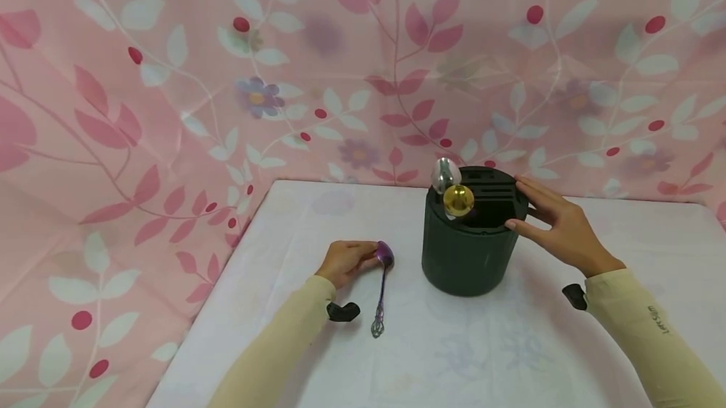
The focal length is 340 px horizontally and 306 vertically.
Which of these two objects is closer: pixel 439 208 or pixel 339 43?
pixel 439 208

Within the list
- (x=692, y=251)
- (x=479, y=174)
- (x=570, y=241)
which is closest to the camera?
(x=570, y=241)

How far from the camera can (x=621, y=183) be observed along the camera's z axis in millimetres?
659

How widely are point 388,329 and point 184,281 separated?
1.182 ft

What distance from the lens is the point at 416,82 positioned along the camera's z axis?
57.5 centimetres

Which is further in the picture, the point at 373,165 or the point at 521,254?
the point at 373,165

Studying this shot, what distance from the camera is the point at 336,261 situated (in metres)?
0.577

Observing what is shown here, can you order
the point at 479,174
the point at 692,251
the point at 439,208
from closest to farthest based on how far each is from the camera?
the point at 439,208 < the point at 479,174 < the point at 692,251

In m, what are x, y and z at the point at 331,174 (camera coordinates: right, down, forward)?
(-0.073, -0.078, 0.831)

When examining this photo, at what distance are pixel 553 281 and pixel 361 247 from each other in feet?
1.173

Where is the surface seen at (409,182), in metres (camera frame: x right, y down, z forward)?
(0.112, -0.057, 0.794)

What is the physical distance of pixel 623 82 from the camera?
498mm

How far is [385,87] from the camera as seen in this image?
0.597m

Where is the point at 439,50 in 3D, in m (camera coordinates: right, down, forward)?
(0.121, -0.266, 0.528)

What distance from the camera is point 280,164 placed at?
0.829 m

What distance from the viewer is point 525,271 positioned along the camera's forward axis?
600 mm

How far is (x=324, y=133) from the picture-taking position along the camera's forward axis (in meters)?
0.730

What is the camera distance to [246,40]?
1.962 ft

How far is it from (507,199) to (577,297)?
7.04 inches

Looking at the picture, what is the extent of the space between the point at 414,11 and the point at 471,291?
1.604ft

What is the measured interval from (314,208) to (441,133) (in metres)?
0.336

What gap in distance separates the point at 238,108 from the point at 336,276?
16.32 inches

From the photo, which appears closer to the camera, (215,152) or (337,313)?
(337,313)
